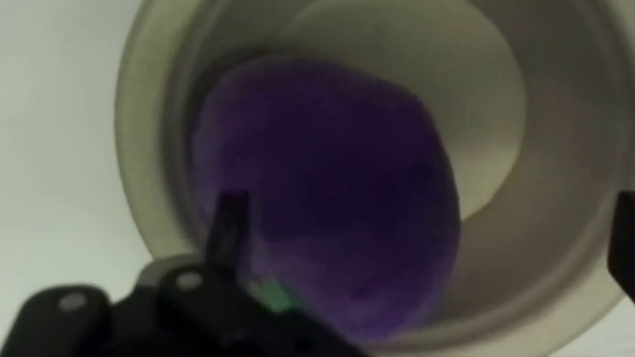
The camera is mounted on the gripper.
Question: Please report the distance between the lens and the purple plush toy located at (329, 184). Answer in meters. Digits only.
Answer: 0.167

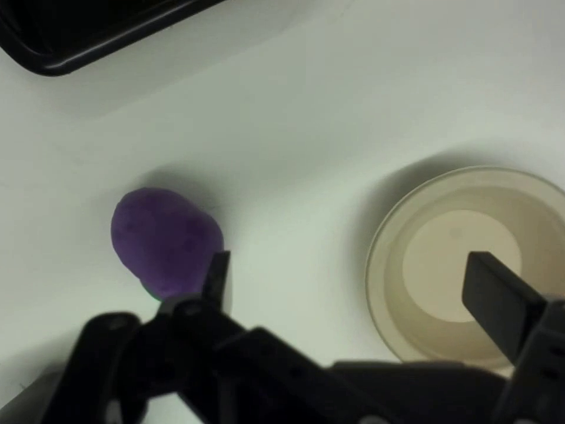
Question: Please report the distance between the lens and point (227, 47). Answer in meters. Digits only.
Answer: 0.315

